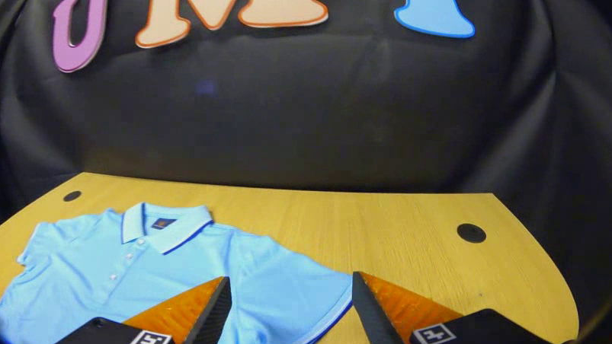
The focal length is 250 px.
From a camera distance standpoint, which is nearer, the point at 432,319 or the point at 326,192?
the point at 432,319

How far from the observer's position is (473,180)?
45.8 cm

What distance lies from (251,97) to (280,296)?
355mm

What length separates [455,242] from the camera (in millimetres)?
311

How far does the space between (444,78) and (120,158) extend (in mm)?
743

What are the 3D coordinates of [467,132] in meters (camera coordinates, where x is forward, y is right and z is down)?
(0.401, 0.322, -0.087)

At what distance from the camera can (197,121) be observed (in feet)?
1.406

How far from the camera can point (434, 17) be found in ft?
0.988

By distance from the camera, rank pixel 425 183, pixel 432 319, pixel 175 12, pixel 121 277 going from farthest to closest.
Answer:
1. pixel 425 183
2. pixel 175 12
3. pixel 121 277
4. pixel 432 319

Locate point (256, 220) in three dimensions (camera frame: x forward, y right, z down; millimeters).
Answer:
(386, -80, 90)

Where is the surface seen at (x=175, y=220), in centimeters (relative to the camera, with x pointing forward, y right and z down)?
(36.8, -22.2, 9.5)

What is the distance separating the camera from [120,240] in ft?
0.973

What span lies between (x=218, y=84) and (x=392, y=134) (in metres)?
0.330

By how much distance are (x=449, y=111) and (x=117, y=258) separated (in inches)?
24.50

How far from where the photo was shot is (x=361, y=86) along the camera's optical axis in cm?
38.1

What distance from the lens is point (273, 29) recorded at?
1.125 feet

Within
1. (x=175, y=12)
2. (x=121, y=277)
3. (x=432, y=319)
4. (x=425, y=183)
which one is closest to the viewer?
(x=432, y=319)

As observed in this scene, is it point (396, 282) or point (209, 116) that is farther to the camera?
point (209, 116)

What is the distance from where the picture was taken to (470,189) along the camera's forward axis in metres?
0.470

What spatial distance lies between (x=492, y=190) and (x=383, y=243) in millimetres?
374

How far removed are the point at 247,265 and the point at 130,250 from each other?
0.188m

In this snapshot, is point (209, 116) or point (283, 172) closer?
point (209, 116)

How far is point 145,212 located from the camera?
378 millimetres
